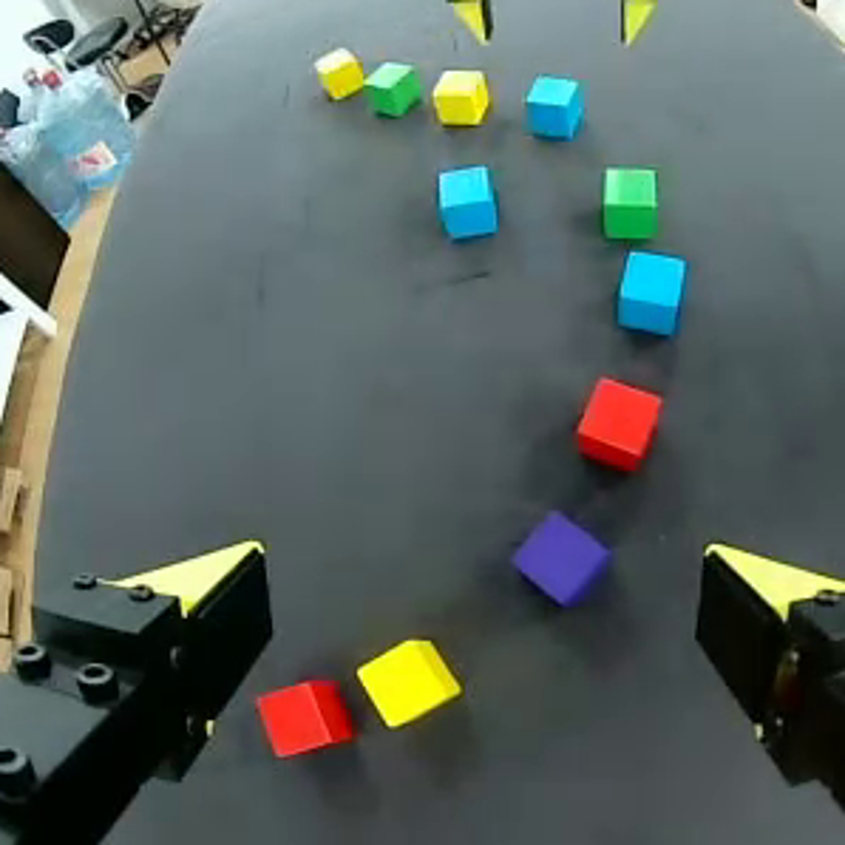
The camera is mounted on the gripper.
A sideways reach starts at the yellow cube at (406, 679) and ends at the purple cube at (562, 562). Which image direction is that, left or right?
right
If a fog effect that thickens with distance were added to this image, which of the yellow cube at (406, 679) or the green cube at (628, 182) would stay more clearly visible?
the yellow cube
Which way, rightward or leftward in the camera's view, must the yellow cube at (406, 679) be slid to knock into the blue cube at (653, 282)?
rightward
Measuring distance in pixels from the image's bottom edge, which of the red cube at (619, 415) or the yellow cube at (406, 679) is closer?
the yellow cube
